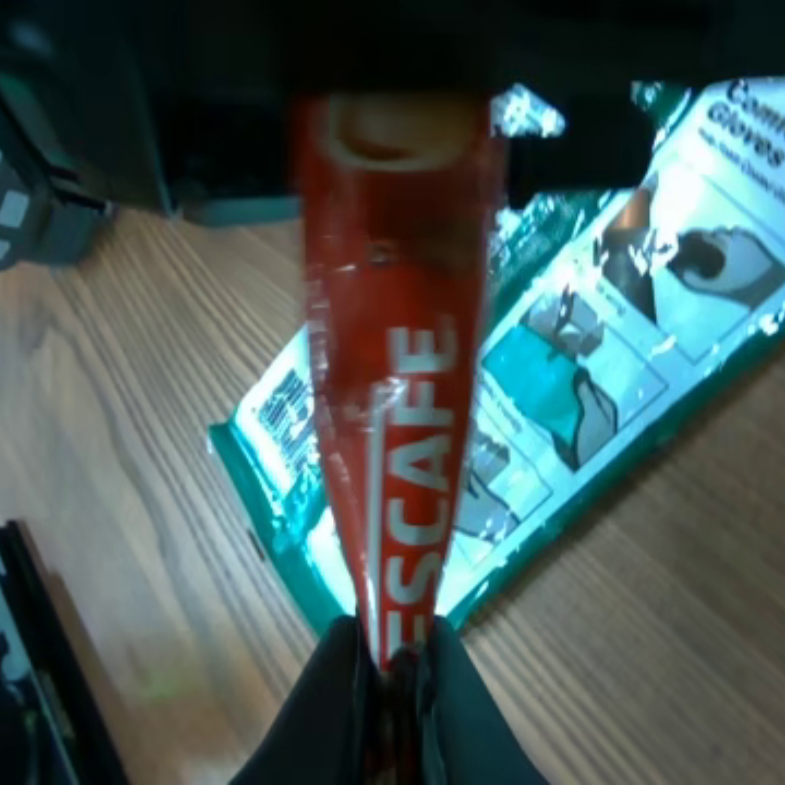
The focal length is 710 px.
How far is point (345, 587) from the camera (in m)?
0.27
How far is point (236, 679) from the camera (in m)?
0.32
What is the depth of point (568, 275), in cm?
22.1
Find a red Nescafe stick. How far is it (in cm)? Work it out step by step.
Pixel: (395, 153)
Edges: (399, 97), (399, 655)
Apparent size = 655 - 97 = 558 px
Real size: about 5.6 cm
Depth = focal length * real size / apparent size = 710 * 5.6 / 558 = 7.1 cm
